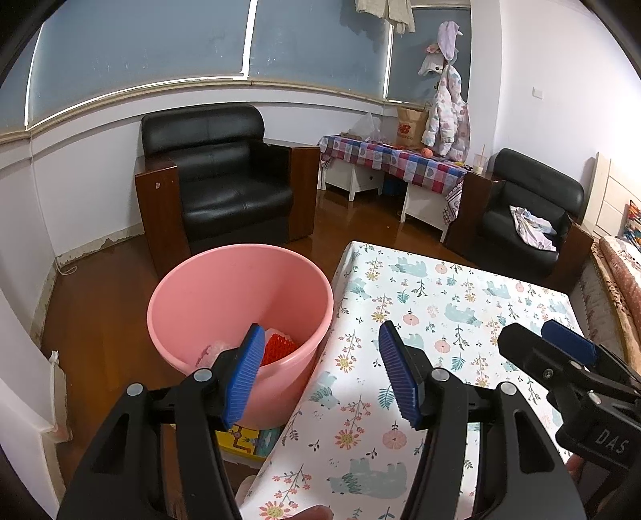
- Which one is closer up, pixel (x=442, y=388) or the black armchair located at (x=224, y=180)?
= pixel (x=442, y=388)
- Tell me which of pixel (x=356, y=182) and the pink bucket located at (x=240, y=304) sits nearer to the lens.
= pink bucket located at (x=240, y=304)
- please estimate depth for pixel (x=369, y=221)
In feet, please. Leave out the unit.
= 5.7
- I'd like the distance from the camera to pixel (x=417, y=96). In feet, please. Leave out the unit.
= 6.1
